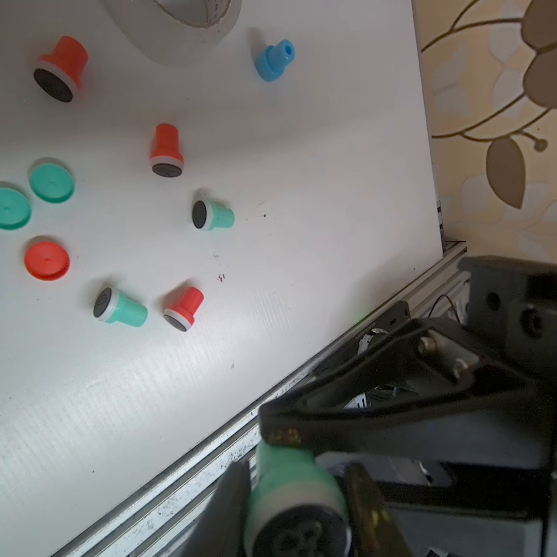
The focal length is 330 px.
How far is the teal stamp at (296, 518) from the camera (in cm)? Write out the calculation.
Actual size: about 2.3 cm
Edge pixels: (247, 511), (349, 526)
Apparent size = sqrt((349 - 247)^2 + (526 - 511)^2) = 103 px
Distance from the camera = focal length * actual size / apparent size = 330 * 2.3 / 103 = 7.4 cm
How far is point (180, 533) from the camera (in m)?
0.326
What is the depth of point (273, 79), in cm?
33.3
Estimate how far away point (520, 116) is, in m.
0.496
